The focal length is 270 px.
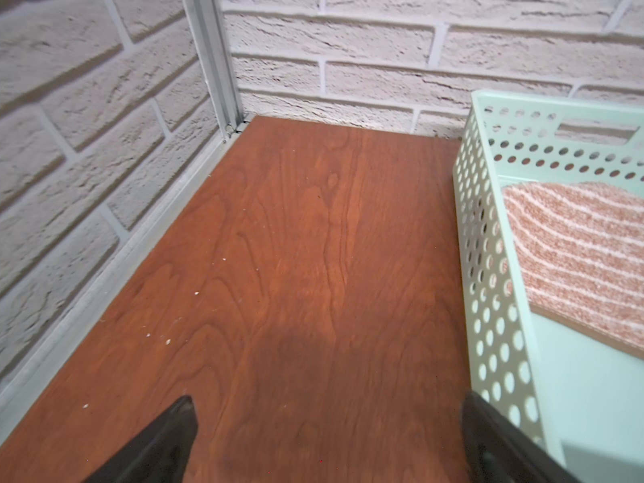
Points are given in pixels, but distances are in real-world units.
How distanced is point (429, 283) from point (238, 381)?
0.167m

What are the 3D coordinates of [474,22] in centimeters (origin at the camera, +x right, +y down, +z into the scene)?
(17.5, -23.5, 30.9)

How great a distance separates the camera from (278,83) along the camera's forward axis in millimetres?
416

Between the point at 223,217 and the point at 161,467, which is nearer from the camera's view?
the point at 161,467

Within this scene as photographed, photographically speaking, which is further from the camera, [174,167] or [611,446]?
[174,167]

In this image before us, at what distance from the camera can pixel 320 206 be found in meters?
0.294

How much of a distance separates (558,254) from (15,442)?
42.0 centimetres

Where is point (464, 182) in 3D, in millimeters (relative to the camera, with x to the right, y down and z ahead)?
(137, -53, 256)

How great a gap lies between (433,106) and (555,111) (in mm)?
150

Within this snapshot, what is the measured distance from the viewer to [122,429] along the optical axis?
175mm

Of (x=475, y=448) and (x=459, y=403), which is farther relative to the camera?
(x=459, y=403)

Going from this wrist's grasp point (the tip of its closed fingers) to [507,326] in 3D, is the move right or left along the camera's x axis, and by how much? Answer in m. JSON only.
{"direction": "right", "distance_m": 0.096}

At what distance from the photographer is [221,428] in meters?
0.173

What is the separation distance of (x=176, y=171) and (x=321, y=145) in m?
0.200

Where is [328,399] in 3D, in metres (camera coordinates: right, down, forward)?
(0.004, 0.100, 0.181)

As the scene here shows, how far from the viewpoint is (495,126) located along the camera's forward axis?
28.9cm

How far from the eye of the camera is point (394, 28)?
332mm

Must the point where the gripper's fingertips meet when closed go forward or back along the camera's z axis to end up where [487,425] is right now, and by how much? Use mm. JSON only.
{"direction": "back", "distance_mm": 20}

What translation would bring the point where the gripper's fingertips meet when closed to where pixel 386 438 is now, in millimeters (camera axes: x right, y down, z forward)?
(37, 63, 71)

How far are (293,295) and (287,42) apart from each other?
0.330 m

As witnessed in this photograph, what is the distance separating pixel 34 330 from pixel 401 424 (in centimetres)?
31.2

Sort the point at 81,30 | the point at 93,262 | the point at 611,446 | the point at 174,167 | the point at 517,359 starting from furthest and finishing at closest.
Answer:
the point at 174,167 → the point at 93,262 → the point at 81,30 → the point at 611,446 → the point at 517,359

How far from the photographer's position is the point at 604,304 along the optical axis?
20.7 centimetres

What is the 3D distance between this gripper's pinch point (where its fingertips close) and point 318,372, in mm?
103

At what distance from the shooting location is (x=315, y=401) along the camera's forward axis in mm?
180

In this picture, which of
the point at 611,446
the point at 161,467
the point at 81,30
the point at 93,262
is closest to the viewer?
the point at 161,467

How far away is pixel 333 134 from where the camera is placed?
37.7cm
